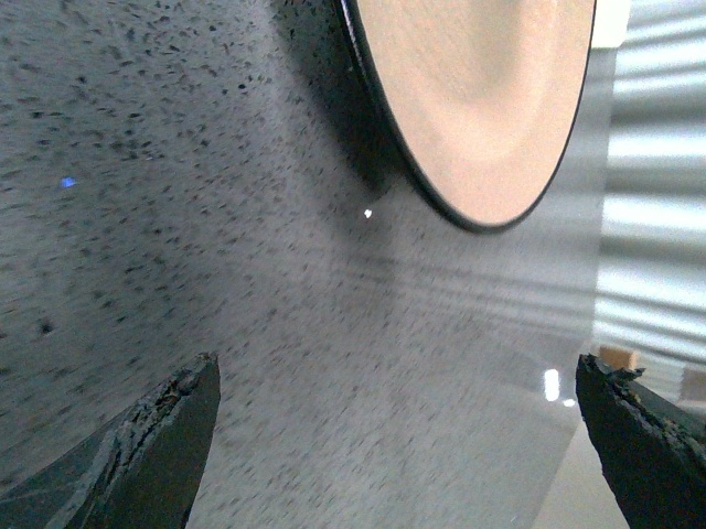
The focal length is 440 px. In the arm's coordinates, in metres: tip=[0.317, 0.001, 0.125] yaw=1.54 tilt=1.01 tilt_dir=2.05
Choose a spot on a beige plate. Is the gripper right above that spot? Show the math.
Beige plate: at (477, 79)
Going straight down, the gripper lands at: (212, 327)
Offset right in the image ≈ 0.118 m
Offset up in the image ≈ 0.101 m
Image right, in the arm's axes = (cos(yaw), sin(yaw)) = (cos(1.54), sin(1.54)) = (0.031, 1.000)
Image up, in the arm's axes = (-sin(yaw), cos(yaw)) = (-1.000, 0.031)
Move = offset right * image right + offset up * image up = 0.118 * (0.031, 1.000) + 0.101 * (-1.000, 0.031) = (-0.097, 0.121) m
Target = tip + move = (0.317, 0.001) + (-0.097, 0.121) = (0.220, 0.122) m
Distance to move = sqrt((-0.097)^2 + 0.121^2) = 0.155 m
Lined up (within 0.02 m)? 0.155 >= 0.02, so no
